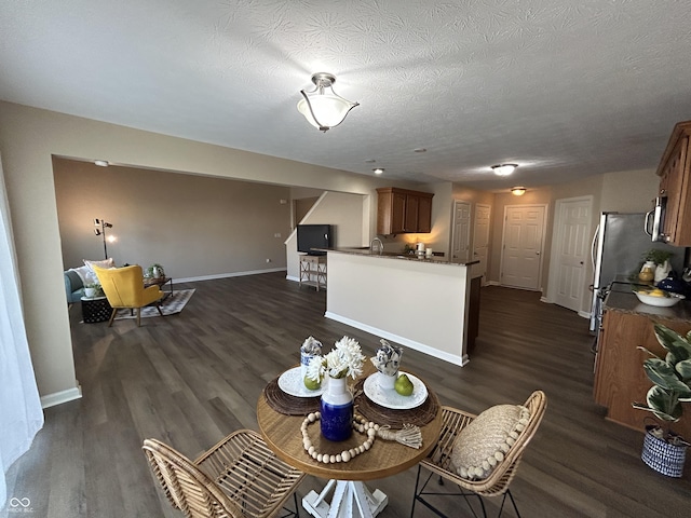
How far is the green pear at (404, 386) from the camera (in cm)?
139.8
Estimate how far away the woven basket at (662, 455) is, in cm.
177.8
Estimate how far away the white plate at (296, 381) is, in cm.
147.0
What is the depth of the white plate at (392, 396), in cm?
140.2
